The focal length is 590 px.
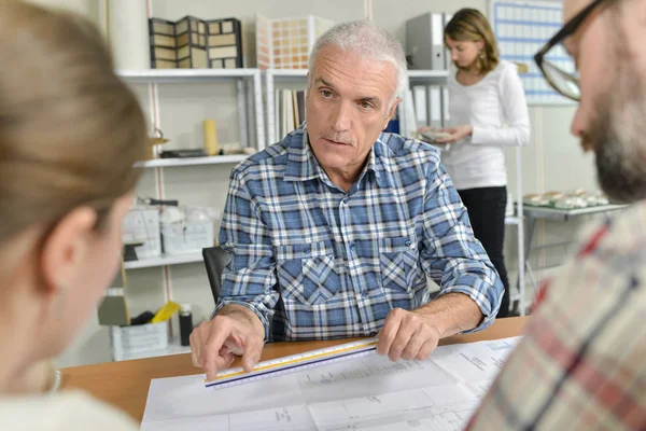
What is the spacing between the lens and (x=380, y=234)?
138 cm

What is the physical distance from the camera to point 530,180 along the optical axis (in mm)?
3898

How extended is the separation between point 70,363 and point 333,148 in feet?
7.08

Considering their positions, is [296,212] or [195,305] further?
[195,305]

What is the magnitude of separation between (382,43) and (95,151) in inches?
43.0

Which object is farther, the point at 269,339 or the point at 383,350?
the point at 269,339

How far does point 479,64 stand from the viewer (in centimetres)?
265

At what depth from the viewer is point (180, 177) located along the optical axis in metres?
2.99

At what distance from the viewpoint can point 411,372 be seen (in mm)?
1024

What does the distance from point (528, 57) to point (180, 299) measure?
264cm

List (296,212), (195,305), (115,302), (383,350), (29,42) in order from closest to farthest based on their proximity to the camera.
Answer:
(29,42)
(383,350)
(296,212)
(115,302)
(195,305)

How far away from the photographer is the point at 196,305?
3086 millimetres

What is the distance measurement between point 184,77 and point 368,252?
180 cm

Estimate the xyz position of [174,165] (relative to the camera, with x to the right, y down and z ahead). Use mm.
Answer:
(-723, -245, 2861)

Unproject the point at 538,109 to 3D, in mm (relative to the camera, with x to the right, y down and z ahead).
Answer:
(1428, -702, 3875)

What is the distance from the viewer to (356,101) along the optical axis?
1.38m

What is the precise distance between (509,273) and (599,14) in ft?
11.5

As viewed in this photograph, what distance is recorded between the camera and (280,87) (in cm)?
312

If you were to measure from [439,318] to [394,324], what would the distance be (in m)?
0.12

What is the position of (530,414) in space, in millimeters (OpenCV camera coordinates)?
(136, 130, 383)

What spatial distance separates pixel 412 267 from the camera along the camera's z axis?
138 centimetres

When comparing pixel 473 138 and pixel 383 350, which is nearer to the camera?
pixel 383 350

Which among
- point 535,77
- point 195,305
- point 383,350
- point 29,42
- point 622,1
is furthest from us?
point 535,77
